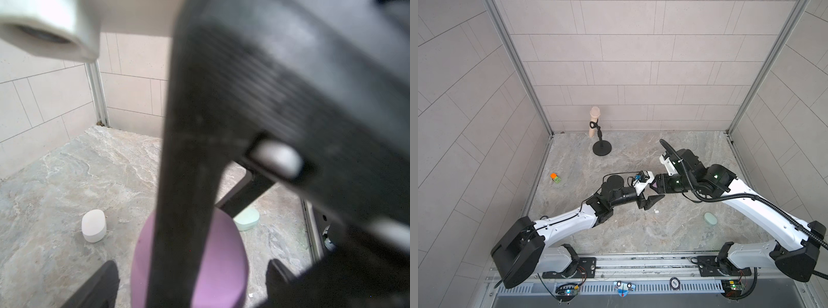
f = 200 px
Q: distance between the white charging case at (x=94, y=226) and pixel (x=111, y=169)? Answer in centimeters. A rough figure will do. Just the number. 20
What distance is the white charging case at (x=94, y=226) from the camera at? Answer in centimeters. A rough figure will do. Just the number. 35
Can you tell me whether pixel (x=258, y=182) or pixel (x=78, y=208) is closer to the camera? pixel (x=258, y=182)
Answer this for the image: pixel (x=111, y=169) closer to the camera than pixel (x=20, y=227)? No
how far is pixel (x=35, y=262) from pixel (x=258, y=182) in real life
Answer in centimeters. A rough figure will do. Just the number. 41
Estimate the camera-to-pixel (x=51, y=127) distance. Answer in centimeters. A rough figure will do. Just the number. 59
